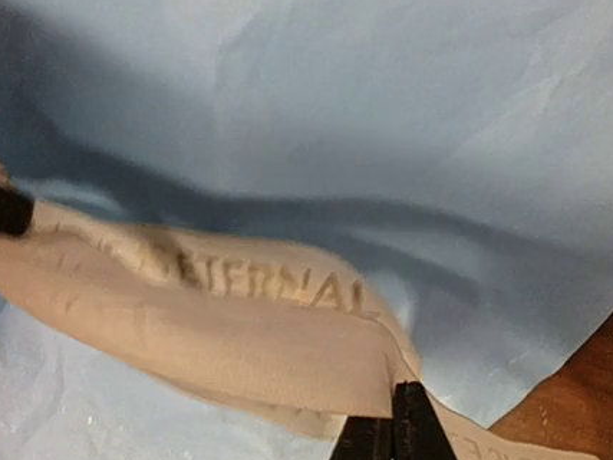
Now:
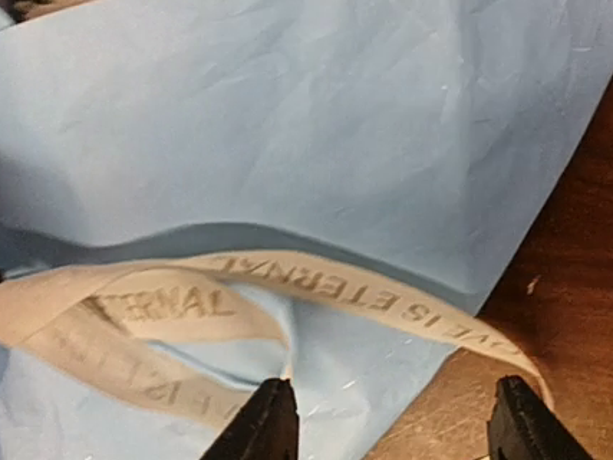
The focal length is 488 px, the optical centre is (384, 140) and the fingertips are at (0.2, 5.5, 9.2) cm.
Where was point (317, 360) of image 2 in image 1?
[429, 366]
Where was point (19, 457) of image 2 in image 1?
[2, 402]
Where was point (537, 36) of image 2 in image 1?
out of view
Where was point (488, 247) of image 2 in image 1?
out of view
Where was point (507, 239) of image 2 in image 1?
out of view
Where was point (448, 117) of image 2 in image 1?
out of view
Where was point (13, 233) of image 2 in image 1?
[76, 152]
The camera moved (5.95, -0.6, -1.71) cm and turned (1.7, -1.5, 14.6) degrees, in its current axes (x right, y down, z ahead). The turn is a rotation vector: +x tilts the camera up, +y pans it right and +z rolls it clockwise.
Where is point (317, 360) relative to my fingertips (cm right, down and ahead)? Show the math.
Match in image 1: (429, 366)
Lens distortion: noticeable, but triangulation still works here
With the camera's turn undone = (429, 366) rotated by (-1.7, 1.5, -14.6) degrees = (501, 364)
Parallax in x = 501 - 317 = 184 px
Pixels from centre = 501 - 384 = 117 px
Depth = (focal length * move right - pixels from centre * move ahead) / parallax = (488 * 5.95 - 117 * (-1.71)) / 184 = (2903.6 - (-200.07)) / 184 = 3103.67 / 184 = 16.9 cm
Right of the camera: about -2.5 cm
Down from the camera: about 8.2 cm
Offset = (right, down, depth) - fingertips = (-2.5, 8.2, 16.9) - (0.2, 5.5, 9.2) = (-2.7, 2.7, 7.7) cm
Would the fingertips close on that exact spot? no
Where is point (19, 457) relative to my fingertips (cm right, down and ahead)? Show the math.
Match in image 1: (2, 402)
Lens distortion: too large to triangulate
Depth by eye: about 16.5 cm
Right of the camera: about -19.0 cm
Down from the camera: about 16.5 cm
Offset = (right, down, depth) - fingertips = (-19.0, 16.5, 16.5) - (0.2, 5.5, 9.2) = (-19.2, 11.0, 7.3) cm
Would the fingertips close on that exact spot? no
